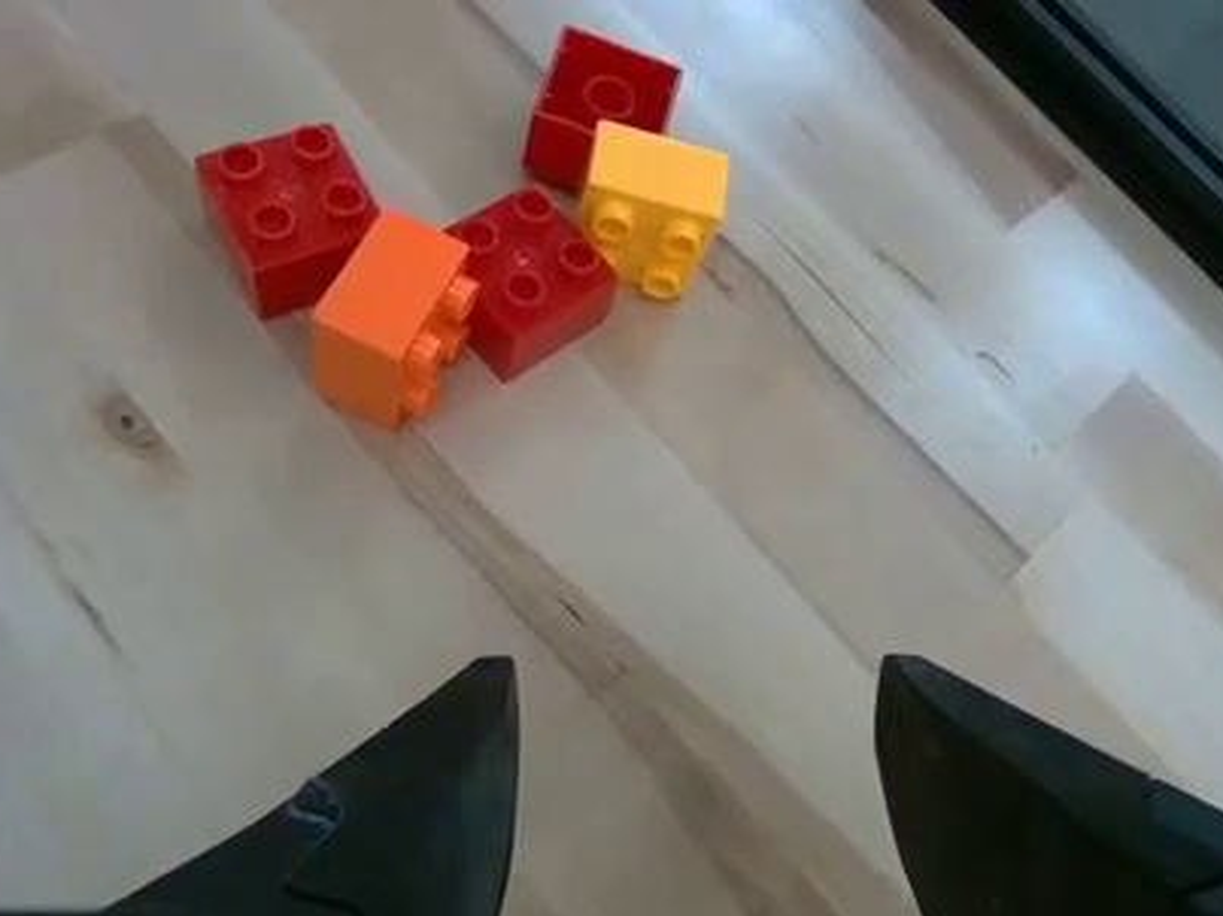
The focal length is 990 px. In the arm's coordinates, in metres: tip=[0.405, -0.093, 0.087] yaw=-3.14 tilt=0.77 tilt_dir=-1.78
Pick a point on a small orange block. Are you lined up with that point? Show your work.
Small orange block: at (392, 313)
Where the gripper would land if lowered straight down: (580, 813)
Gap right in the image ≈ -0.045 m
Gap up in the image ≈ 0.091 m
Image right, in the arm's axes = (cos(yaw), sin(yaw)) = (cos(-3.14), sin(-3.14)) = (-1.000, -0.002)
Image up, in the arm's axes = (-sin(yaw), cos(yaw)) = (0.002, -1.000)
Move = gap right * image right + gap up * image up = -0.045 * (-1.000, -0.002) + 0.091 * (0.002, -1.000) = (0.045, -0.091) m
New position = tip + move = (0.405, -0.093) + (0.045, -0.091) = (0.450, -0.184) m
Length of the move = sqrt(0.045^2 + (-0.091)^2) = 0.102 m
Lined up (within 0.02 m)? 0.102 >= 0.02, so no
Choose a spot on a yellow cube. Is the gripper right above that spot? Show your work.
Yellow cube: at (653, 183)
Where the gripper would land if lowered straight down: (580, 813)
Gap right in the image ≈ 0.008 m
Gap up in the image ≈ 0.134 m
Image right, in the arm's axes = (cos(yaw), sin(yaw)) = (cos(-3.14), sin(-3.14)) = (-1.000, -0.002)
Image up, in the arm's axes = (-sin(yaw), cos(yaw)) = (0.002, -1.000)
Move = gap right * image right + gap up * image up = 0.008 * (-1.000, -0.002) + 0.134 * (0.002, -1.000) = (-0.008, -0.134) m
New position = tip + move = (0.405, -0.093) + (-0.008, -0.134) = (0.397, -0.227) m
Length of the move = sqrt((-0.008)^2 + (-0.134)^2) = 0.134 m
Lined up (within 0.02 m)? 0.134 >= 0.02, so no
